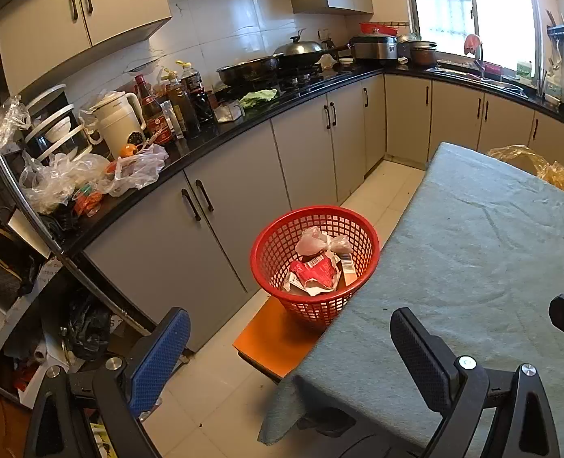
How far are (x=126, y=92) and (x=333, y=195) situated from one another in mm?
1238

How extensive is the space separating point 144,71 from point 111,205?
2.445 ft

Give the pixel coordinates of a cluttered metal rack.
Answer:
(15, 221)

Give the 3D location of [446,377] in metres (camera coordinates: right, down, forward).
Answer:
(0.053, 0.048, 0.057)

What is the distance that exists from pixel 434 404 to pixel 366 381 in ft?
0.682

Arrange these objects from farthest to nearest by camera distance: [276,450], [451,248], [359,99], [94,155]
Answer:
1. [359,99]
2. [276,450]
3. [94,155]
4. [451,248]

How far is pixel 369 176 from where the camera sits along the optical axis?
1.750 meters

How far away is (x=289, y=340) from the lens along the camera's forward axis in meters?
0.460

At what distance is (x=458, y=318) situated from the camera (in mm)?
250

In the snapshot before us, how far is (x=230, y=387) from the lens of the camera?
2.878 feet

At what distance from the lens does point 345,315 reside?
29.6 cm

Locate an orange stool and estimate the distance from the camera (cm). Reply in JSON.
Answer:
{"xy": [271, 340], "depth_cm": 46.7}

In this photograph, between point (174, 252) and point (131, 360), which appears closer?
point (131, 360)

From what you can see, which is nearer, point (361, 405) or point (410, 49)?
point (361, 405)

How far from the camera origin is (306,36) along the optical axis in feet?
4.798

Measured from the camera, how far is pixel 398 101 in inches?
57.66

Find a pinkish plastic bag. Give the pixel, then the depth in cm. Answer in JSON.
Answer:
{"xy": [315, 241], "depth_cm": 44.5}

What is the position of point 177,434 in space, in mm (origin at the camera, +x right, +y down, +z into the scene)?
(-458, 864, 720)

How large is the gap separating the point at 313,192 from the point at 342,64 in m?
1.064

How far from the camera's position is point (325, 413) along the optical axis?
0.315 metres

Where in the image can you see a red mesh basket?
(315,268)

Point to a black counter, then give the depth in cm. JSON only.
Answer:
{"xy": [262, 112], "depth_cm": 84.3}
